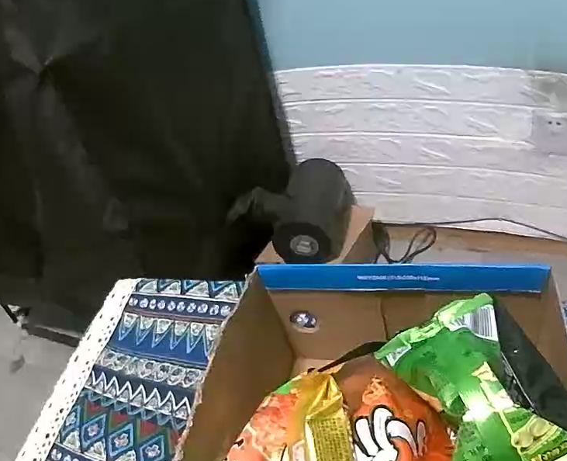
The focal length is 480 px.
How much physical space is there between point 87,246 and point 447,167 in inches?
27.35

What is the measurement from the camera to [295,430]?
26.5 centimetres

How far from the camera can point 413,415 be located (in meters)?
0.259

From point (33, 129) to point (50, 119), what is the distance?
0.034 m

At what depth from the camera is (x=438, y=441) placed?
24.9 centimetres

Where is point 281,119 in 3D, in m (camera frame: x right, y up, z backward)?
(-0.009, 0.241, -1.020)

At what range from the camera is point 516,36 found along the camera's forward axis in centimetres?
71.9

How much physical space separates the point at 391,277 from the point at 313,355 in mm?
123

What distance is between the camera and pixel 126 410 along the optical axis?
0.432 metres

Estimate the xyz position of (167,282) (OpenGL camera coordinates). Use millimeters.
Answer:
(-137, -57, -548)

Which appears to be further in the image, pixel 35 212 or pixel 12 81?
pixel 35 212

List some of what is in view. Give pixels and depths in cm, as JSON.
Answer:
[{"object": "small carton", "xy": [358, 233], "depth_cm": 97.9}, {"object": "black curtain", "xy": [67, 52], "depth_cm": 51.7}, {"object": "green bag", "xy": [485, 424], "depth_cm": 19.5}]

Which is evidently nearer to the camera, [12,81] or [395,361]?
[395,361]

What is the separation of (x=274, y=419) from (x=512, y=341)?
156 mm

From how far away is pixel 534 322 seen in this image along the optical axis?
321mm

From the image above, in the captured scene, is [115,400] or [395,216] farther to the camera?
[395,216]

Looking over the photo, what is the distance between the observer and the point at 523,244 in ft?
3.143

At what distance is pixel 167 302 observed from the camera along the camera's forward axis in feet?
1.717
